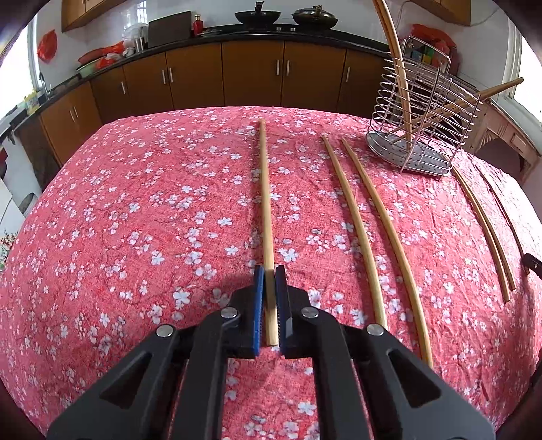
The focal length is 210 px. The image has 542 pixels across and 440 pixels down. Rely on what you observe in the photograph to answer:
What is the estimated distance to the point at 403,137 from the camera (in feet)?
0.72

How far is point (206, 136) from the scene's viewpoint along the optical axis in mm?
237

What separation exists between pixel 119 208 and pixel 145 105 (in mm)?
1505

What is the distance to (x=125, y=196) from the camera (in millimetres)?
169

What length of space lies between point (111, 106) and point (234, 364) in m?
1.87

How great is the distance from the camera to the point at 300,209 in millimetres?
165

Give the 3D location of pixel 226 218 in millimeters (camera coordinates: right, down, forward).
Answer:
(-33, -1, 156)

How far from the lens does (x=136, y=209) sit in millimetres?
159

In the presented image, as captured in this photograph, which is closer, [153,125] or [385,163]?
[385,163]

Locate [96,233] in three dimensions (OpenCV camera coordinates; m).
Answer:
(-0.157, 0.012, 0.140)

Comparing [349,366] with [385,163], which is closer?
[349,366]

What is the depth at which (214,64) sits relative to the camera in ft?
3.23

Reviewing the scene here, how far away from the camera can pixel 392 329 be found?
0.10 metres

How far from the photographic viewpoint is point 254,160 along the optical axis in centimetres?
20.6

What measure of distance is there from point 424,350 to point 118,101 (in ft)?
6.20

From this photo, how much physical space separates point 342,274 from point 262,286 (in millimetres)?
58

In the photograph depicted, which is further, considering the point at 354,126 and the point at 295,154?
the point at 354,126

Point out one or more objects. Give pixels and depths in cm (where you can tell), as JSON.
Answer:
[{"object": "wire utensil rack", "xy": [420, 128]}, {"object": "long pale wooden chopstick", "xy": [265, 202], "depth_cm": 16.3}]
